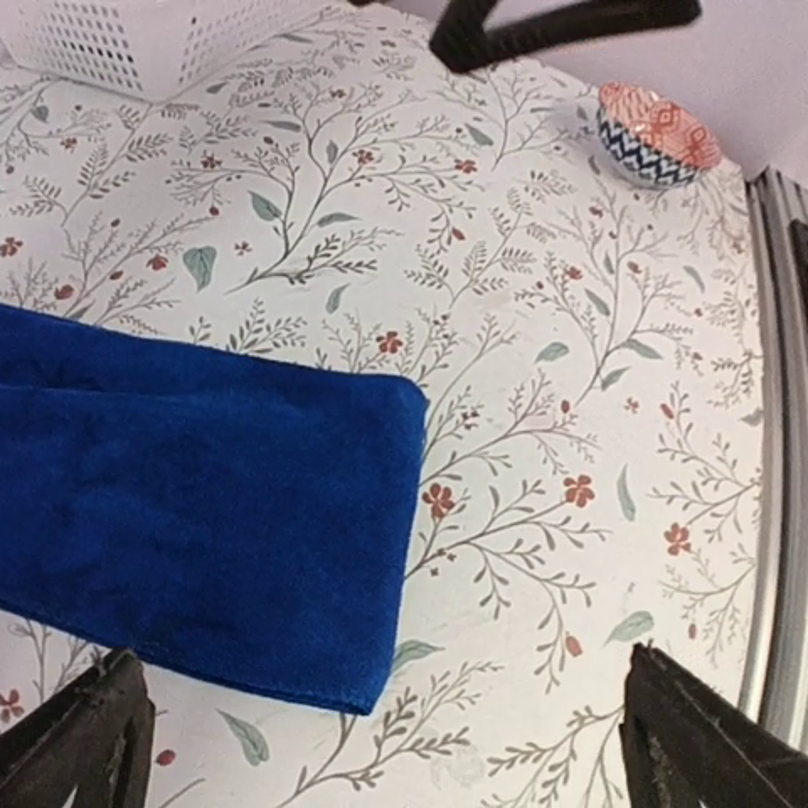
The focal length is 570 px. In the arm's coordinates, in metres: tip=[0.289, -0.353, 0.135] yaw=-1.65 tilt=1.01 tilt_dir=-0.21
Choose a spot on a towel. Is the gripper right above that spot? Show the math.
Towel: at (137, 489)
Going straight down, the gripper lands at: (320, 700)
Error right in the picture ≈ -0.080 m
Error up in the picture ≈ 0.079 m
Picture right, in the arm's axes = (cos(yaw), sin(yaw)) = (cos(-1.65), sin(-1.65)) = (-0.079, -0.997)
Picture up, in the arm's axes = (-sin(yaw), cos(yaw)) = (0.997, -0.079)
Move = error right * picture right + error up * picture up = -0.080 * (-0.079, -0.997) + 0.079 * (0.997, -0.079) = (0.085, 0.074) m
Target = tip + move = (0.289, -0.353) + (0.085, 0.074) = (0.374, -0.279) m
Distance to move = sqrt(0.085^2 + 0.074^2) = 0.113 m
Lined up (within 0.02 m)? 0.113 >= 0.02, so no
